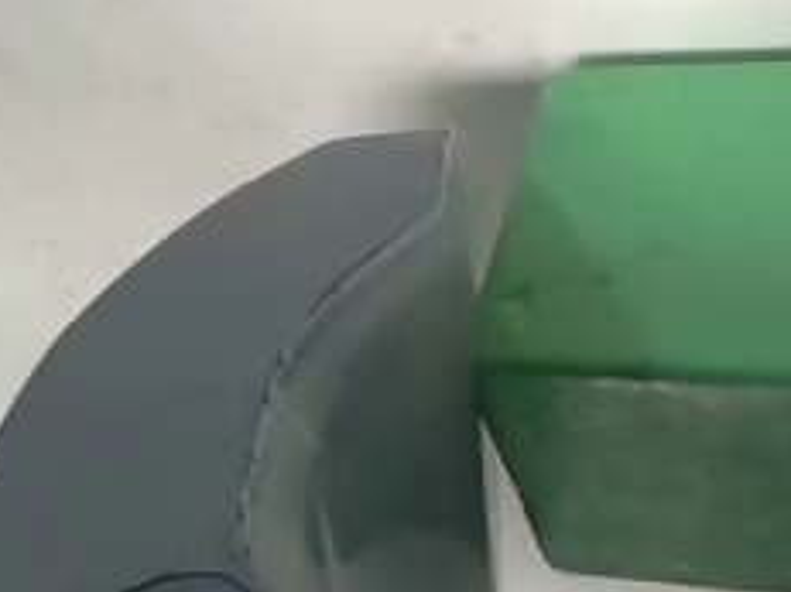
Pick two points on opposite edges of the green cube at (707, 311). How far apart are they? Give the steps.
True size ≈ 5.3 cm
Endpoints: (699, 584), (716, 58)
Size in the image = √((716 − 699)² + (584 − 58)²) = 526 px
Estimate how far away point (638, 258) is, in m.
0.122
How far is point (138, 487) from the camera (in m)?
0.081
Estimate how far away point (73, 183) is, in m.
0.187
